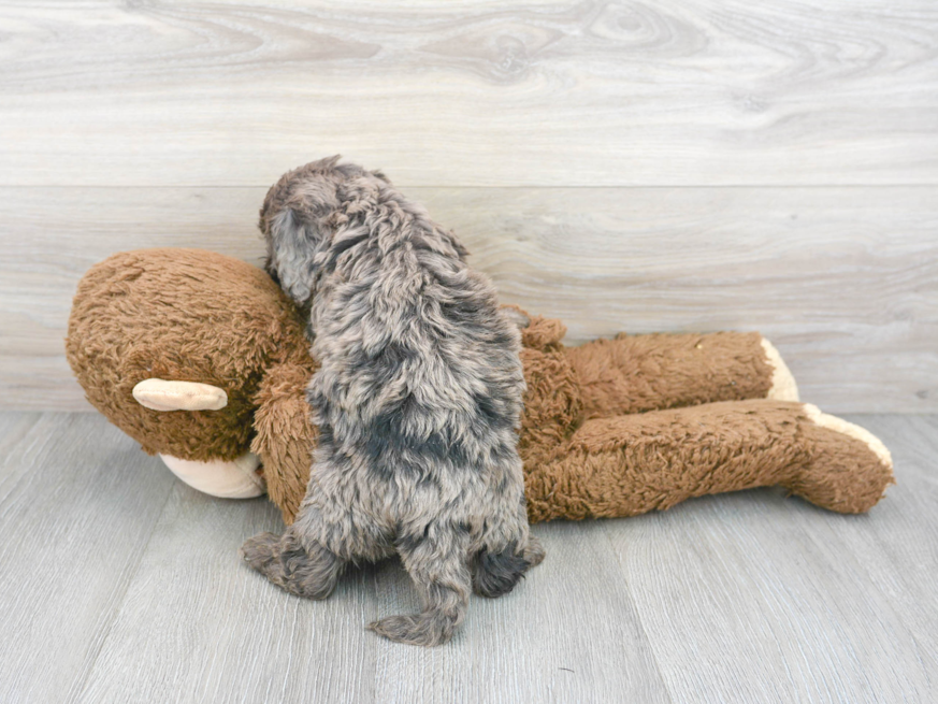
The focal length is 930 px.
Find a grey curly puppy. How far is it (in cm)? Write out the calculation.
Position in the image: (397, 402)
Endpoints: (354, 166), (439, 643)
Size in pixels = √((439 − 354)² + (643 − 166)²) = 485 px
True size ≈ 34.1 cm
Depth = focal length × true size ÷ size in pixels = 930 × 34.1 ÷ 485 = 65.4 cm
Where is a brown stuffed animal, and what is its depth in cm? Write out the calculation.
Position in the image: (577, 411)
Endpoints: (68, 346), (886, 456)
Size in pixels = √((886 − 68)² + (456 − 346)²) = 825 px
True size ≈ 66.3 cm
Depth = focal length × true size ÷ size in pixels = 930 × 66.3 ÷ 825 = 74.7 cm
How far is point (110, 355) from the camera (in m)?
0.699
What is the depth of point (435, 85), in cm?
78.8
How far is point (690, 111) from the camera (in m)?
0.803
